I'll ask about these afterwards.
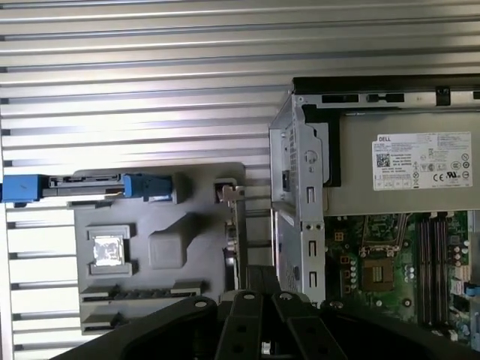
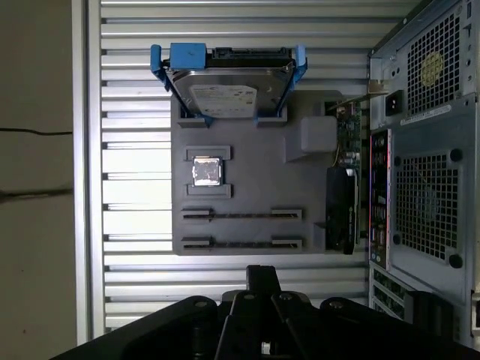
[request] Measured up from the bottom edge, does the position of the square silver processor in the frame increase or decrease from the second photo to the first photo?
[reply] decrease
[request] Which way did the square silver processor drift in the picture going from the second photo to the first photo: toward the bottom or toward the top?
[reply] toward the bottom
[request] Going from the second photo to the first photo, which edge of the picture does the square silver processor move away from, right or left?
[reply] right
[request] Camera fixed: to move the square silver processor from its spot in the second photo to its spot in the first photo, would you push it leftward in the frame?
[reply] yes
